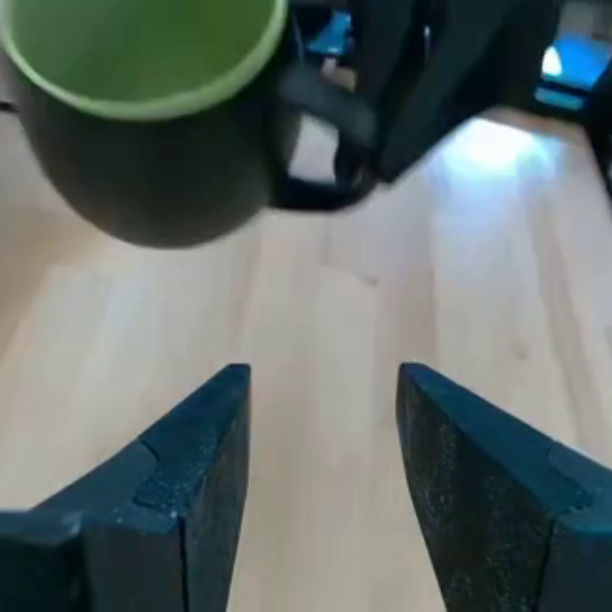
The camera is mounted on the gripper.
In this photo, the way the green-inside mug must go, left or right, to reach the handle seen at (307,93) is right.
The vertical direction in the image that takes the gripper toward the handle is up.
